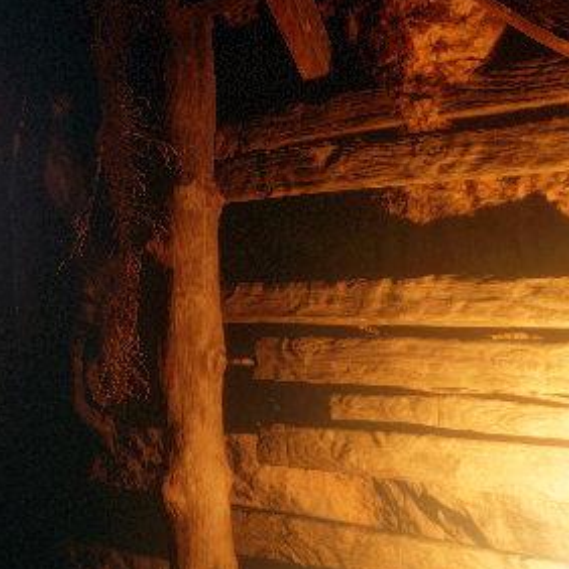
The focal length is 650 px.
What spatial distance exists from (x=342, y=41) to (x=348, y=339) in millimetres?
1597

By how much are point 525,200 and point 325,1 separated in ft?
4.87

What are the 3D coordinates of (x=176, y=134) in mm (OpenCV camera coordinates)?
(-564, -788, 3363)

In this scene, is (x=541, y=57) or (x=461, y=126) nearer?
(x=541, y=57)

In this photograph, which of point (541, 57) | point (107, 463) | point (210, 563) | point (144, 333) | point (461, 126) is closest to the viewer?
point (541, 57)

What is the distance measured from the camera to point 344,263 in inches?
148

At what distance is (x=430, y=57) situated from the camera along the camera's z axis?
3.05m

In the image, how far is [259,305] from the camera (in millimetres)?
3648

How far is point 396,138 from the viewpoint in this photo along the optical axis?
10.6ft

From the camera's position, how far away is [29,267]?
16.0 ft

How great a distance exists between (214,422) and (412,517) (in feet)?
4.37

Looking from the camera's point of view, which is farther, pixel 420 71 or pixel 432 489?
pixel 432 489

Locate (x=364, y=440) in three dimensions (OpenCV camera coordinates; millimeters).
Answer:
(418, 817, 3397)

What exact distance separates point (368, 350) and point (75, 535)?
119 inches

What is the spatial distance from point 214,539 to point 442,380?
154 centimetres

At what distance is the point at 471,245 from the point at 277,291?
1.06m

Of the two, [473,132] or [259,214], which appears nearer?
[473,132]

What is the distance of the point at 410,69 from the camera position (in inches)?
122

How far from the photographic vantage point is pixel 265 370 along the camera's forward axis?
3666 millimetres

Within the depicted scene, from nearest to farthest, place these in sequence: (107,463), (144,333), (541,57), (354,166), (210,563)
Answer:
(541,57), (354,166), (210,563), (144,333), (107,463)

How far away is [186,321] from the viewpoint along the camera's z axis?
3.51 m

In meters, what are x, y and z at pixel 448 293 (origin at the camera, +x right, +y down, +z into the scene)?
(0.80, 0.04, 3.14)

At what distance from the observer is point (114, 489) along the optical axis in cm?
472
